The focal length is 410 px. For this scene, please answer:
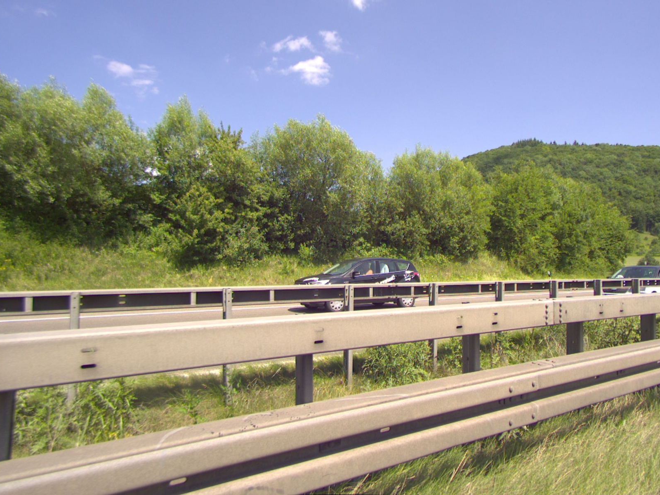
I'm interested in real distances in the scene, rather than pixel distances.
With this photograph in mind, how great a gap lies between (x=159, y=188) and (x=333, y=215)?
11.0 meters

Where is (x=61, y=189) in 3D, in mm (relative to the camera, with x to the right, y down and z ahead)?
(-13449, -2796, 20788)

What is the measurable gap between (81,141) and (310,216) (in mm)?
13680

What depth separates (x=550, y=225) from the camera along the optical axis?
37.6m

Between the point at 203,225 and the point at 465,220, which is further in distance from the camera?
the point at 465,220

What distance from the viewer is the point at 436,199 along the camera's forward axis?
3355 cm

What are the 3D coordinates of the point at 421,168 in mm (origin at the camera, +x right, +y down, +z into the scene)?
(7298, -5990, 32155)

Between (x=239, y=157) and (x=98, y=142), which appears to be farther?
(x=239, y=157)

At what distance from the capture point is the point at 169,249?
77.0 feet

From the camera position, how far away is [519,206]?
127 feet

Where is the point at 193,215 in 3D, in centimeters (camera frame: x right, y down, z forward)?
(-741, -168, 2228)

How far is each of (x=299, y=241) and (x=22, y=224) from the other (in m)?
15.2

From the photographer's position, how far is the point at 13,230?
20876 mm

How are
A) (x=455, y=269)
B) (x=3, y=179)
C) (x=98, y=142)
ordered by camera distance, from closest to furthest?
(x=98, y=142), (x=3, y=179), (x=455, y=269)

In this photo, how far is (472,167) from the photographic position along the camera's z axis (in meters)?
38.3

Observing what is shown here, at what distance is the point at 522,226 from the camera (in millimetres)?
37932

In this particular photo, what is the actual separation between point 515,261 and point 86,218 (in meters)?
33.3

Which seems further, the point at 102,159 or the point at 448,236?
the point at 448,236

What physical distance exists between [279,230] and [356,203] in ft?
17.6

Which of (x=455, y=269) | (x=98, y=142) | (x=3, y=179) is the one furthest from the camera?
(x=455, y=269)

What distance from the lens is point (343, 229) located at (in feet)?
101

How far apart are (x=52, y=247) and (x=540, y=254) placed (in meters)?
38.5

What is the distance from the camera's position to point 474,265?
34.7 m
